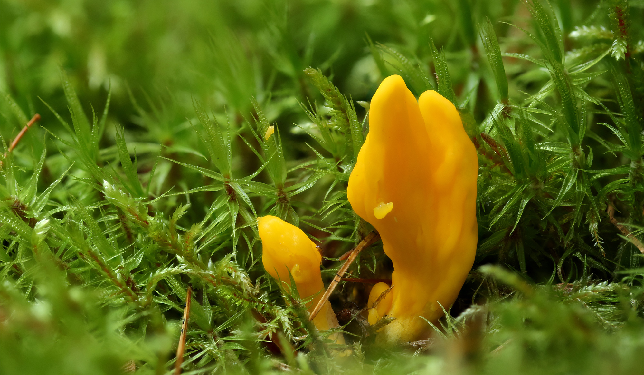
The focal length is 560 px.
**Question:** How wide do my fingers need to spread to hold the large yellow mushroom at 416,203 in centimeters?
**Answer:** 2.0cm

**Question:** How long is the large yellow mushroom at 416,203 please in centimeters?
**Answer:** 4.1cm

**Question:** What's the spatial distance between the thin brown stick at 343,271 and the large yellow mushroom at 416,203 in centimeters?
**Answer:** 1.8cm

